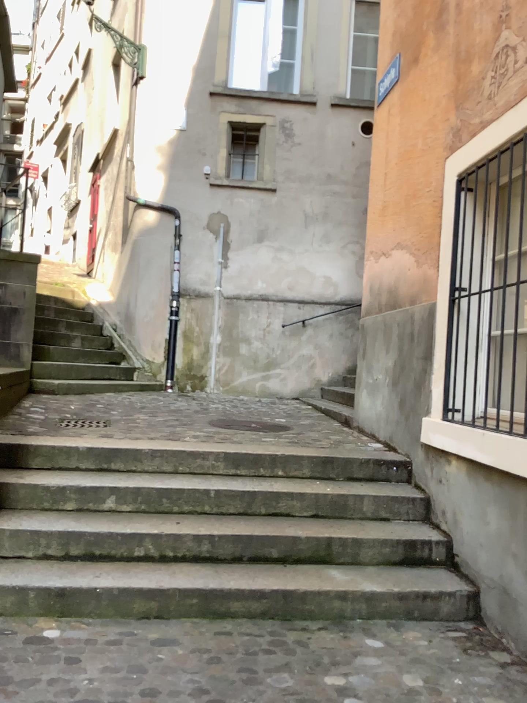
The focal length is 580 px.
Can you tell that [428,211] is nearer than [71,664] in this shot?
No

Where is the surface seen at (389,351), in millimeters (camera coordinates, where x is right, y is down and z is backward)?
(919, 15, -4273)

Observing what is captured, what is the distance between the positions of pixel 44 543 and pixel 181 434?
133 cm

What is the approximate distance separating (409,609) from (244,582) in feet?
2.64

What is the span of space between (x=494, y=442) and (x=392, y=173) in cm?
256

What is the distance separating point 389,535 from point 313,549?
1.40ft

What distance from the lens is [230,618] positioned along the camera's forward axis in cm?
260

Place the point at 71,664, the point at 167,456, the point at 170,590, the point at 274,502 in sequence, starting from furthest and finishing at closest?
the point at 167,456 > the point at 274,502 > the point at 170,590 > the point at 71,664

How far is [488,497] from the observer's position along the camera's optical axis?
275cm

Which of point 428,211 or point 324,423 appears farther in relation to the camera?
point 324,423

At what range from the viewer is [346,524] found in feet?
10.6

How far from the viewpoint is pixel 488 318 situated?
3.14 m

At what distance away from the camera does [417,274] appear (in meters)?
3.85

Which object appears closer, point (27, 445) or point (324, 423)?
point (27, 445)

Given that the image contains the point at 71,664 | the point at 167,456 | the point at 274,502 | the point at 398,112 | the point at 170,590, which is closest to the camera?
the point at 71,664

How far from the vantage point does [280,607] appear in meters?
2.70

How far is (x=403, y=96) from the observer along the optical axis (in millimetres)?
4355

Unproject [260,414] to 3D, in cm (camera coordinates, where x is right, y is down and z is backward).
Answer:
(-3, 53, -477)

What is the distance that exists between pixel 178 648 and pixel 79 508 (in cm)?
109

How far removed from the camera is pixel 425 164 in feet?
12.6

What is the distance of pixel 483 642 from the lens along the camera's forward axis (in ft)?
8.36

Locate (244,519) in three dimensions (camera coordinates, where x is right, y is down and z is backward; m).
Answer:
(-0.11, 0.94, -3.22)

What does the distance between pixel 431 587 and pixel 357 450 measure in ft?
4.03
